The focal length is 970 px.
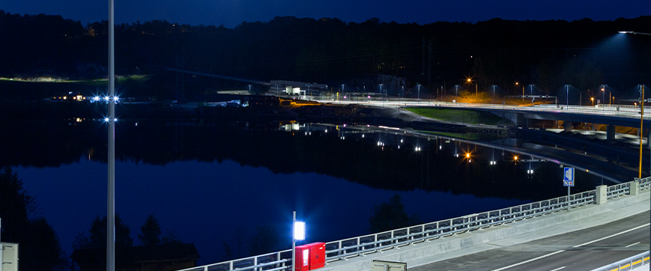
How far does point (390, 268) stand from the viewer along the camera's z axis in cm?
1896

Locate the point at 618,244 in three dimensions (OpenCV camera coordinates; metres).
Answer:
(13.30, 5.00, 43.35)

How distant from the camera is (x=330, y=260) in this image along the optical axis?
36124 mm

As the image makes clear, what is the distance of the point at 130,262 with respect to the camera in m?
75.3

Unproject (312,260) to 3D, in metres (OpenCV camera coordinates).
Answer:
(-0.40, 4.13, 33.00)

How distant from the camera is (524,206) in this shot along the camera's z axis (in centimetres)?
5102

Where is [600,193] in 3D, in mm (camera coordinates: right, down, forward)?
(15428, 3316, 53583)

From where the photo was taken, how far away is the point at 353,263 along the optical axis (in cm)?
3472

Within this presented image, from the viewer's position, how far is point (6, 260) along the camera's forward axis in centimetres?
2132

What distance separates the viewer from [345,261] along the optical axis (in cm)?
3548

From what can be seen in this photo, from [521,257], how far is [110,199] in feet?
80.9

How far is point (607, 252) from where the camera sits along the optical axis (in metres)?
40.9

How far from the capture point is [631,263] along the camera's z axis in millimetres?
34480
